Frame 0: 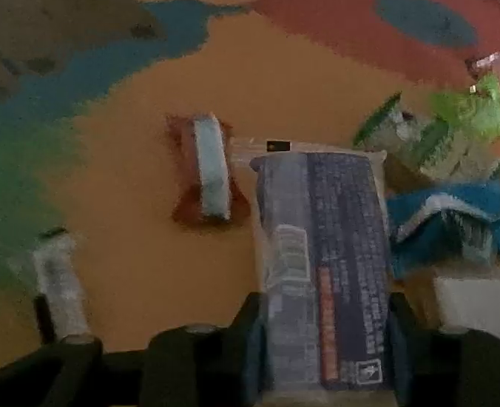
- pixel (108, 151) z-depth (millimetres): 264
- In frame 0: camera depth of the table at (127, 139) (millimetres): 273
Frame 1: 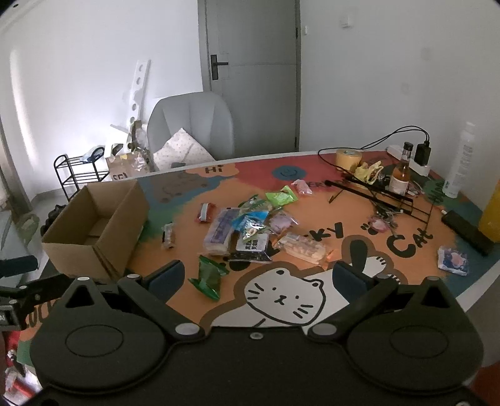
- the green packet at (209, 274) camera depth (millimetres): 336
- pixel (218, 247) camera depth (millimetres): 385
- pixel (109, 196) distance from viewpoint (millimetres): 460
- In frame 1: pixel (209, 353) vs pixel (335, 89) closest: pixel (209, 353)
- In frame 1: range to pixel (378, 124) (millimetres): 1004
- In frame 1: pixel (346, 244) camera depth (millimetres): 417
